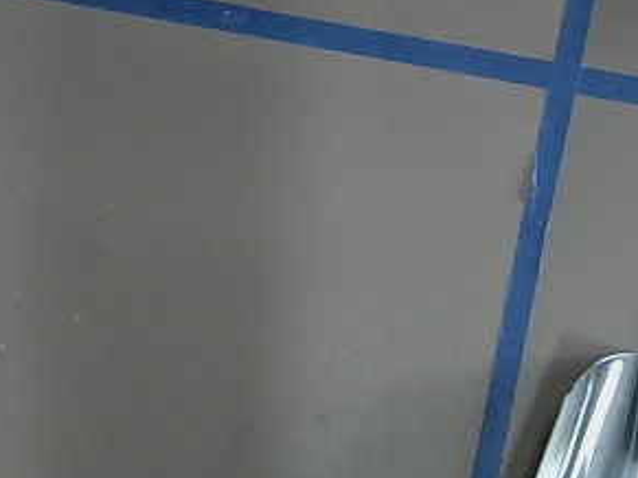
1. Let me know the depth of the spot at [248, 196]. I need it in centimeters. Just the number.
37.4
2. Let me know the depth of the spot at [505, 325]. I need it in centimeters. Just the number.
37.5
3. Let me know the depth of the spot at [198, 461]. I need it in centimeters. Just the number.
39.2
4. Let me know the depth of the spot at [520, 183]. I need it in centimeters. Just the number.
36.6
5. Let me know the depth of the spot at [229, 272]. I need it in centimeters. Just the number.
37.9
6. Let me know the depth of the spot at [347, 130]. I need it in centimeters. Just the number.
36.7
